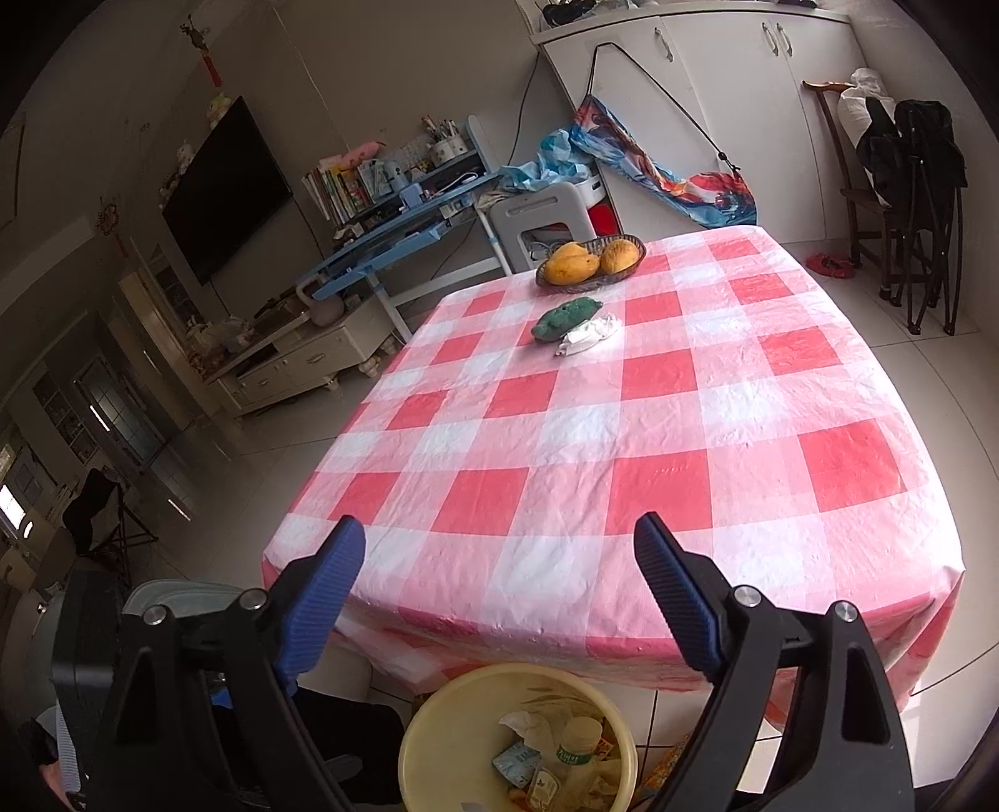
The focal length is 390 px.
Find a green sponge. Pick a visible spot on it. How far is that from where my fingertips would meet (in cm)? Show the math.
Where the fingertips would meet: at (502, 525), depth: about 12.9 cm
Green sponge: at (560, 320), depth: about 33.6 cm
Ahead = object depth - fingertip depth = 33.6 - 12.9 = 20.7 cm
Right of the fingertips: about 5.4 cm
Down from the fingertips: about -12.6 cm
Straight-line distance = sqrt(ahead^2 + right^2 + down^2) = sqrt(20.7^2 + 5.4^2 + (-12.6)^2) = 24.8 cm
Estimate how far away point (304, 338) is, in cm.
171.2
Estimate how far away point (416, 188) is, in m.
1.105
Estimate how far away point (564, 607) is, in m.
0.167
